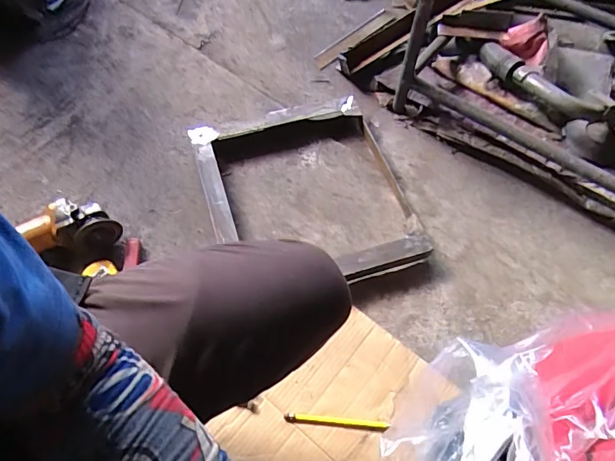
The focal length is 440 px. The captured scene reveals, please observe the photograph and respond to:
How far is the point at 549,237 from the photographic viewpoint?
86.2 centimetres

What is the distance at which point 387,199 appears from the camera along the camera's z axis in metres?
0.90

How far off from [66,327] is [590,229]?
92.3 centimetres

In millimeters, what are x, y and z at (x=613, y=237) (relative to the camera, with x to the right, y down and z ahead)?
(586, 13, 866)

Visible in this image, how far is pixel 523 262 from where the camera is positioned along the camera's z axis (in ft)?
2.67

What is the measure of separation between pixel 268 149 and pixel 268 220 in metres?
0.21

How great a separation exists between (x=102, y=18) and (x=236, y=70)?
1.434 ft

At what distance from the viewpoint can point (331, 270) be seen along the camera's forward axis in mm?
459

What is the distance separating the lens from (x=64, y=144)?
94.9cm

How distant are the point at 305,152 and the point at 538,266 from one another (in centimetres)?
49.9

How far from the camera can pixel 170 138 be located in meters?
0.96

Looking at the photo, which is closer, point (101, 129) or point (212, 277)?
point (212, 277)

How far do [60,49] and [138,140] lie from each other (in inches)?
16.17

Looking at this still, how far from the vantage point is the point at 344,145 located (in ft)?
3.10

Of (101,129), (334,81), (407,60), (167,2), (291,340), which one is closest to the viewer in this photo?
(291,340)

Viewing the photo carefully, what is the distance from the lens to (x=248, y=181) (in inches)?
35.47

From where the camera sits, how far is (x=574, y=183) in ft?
2.84

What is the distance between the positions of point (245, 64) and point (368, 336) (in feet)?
2.52

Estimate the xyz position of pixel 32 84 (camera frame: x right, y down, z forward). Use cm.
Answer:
(-66.5, -35.3, 103.3)

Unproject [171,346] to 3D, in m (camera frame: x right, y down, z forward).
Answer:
(-0.124, 0.106, 0.396)

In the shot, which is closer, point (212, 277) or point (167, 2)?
point (212, 277)

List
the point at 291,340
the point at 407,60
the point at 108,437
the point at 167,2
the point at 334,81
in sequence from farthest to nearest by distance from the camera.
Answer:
the point at 167,2 > the point at 334,81 > the point at 407,60 > the point at 291,340 > the point at 108,437

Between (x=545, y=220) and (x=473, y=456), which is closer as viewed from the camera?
(x=473, y=456)
